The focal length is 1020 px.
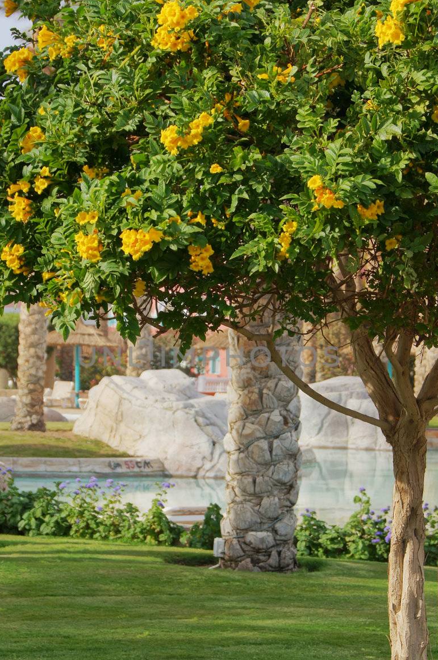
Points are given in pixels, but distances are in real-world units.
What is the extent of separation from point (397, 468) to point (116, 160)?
6.06 ft

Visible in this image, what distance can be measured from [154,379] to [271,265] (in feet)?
75.1

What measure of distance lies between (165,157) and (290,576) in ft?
24.6

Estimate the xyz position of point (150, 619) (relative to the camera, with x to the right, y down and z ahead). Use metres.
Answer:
(-0.52, 2.23, 7.80)

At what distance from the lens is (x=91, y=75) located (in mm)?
3585

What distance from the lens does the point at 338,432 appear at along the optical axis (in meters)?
29.8

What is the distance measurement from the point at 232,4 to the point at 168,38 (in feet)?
0.79

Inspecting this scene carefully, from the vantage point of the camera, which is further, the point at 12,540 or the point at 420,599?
the point at 12,540

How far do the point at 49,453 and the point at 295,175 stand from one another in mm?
19796

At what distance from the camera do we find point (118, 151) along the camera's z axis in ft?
11.9

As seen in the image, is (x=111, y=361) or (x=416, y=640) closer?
(x=416, y=640)

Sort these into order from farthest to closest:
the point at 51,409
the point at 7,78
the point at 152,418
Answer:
the point at 51,409 > the point at 152,418 > the point at 7,78

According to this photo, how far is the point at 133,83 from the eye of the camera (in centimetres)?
349

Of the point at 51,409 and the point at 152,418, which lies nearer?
the point at 152,418

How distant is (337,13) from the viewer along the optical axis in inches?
143

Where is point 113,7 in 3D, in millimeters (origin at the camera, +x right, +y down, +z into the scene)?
(-373, -1143, 3648)

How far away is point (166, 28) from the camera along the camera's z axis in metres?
3.44

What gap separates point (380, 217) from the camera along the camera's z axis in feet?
10.5

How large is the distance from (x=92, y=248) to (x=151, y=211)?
22 centimetres

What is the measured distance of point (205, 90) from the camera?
3.35 m

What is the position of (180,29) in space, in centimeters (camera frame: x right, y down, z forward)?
(-13, -100, 344)

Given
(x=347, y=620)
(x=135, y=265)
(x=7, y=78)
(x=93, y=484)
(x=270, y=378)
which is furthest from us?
(x=93, y=484)

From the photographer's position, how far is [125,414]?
24886 mm
